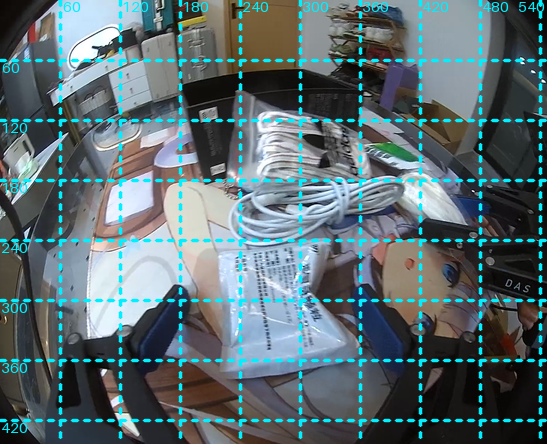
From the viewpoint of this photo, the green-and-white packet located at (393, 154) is 180mm away.
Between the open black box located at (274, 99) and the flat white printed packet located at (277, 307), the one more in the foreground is the flat white printed packet.
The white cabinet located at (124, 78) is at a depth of 1132mm.
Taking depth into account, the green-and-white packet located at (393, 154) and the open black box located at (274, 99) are 130mm apart.
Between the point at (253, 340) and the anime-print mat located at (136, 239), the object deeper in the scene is the anime-print mat located at (136, 239).
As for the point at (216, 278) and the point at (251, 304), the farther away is the point at (216, 278).
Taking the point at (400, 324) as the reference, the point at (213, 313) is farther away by 44mm.
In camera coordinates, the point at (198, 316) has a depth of 110mm.
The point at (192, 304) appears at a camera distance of 114mm.
